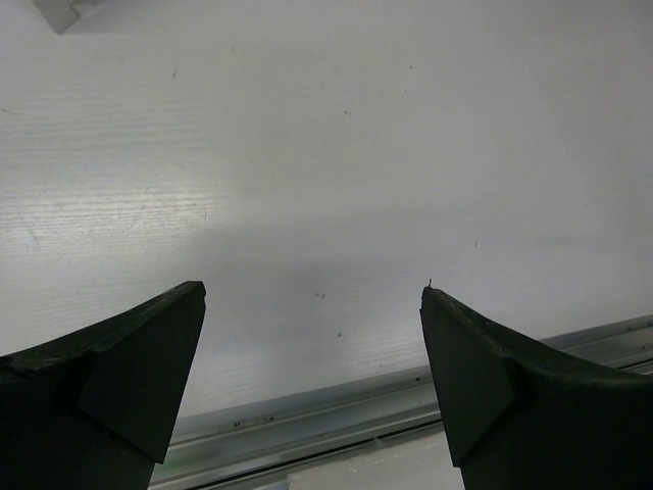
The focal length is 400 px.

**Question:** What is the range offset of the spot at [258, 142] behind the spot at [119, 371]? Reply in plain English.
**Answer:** About 23.8 centimetres further away.

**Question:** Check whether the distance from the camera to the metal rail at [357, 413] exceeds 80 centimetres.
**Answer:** no

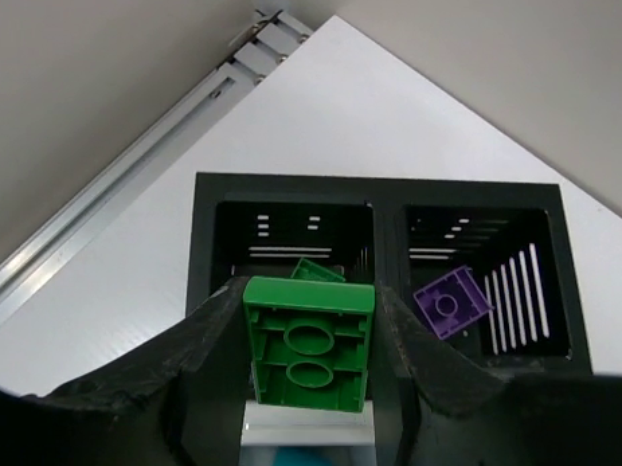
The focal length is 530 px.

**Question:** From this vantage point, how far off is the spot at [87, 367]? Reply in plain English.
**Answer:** 34.5 centimetres.

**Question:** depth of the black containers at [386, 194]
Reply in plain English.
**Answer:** 26.2 centimetres from the camera.

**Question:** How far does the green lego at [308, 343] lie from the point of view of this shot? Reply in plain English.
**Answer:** Approximately 13.8 centimetres.

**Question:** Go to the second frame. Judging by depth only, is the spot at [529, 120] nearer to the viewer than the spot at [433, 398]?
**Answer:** no

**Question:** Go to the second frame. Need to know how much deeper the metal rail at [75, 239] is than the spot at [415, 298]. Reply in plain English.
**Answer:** By about 8.2 centimetres.

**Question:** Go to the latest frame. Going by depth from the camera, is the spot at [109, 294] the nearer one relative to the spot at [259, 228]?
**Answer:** no

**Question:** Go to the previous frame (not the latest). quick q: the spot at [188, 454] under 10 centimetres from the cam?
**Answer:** no

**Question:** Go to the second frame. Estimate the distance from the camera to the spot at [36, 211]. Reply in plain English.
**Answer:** Maybe 40.5 centimetres.

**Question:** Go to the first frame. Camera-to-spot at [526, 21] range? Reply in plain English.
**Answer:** Close to 40.1 centimetres.

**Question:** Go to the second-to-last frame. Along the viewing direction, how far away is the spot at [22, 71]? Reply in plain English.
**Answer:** 27.9 centimetres or so.

